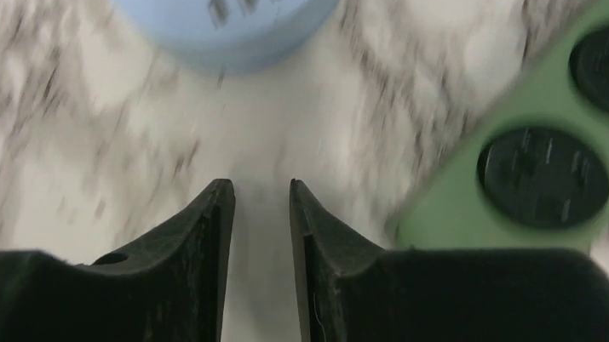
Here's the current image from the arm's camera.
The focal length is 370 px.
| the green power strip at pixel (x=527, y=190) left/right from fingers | 8.4 cm to the right |
